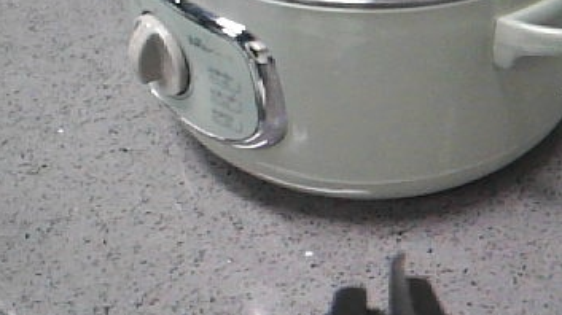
To reach the round knob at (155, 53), the pot at (323, 5) would have to move horizontally in the image, toward the left.
The vertical direction in the picture that takes the round knob to the pot at (323, 5) is up.
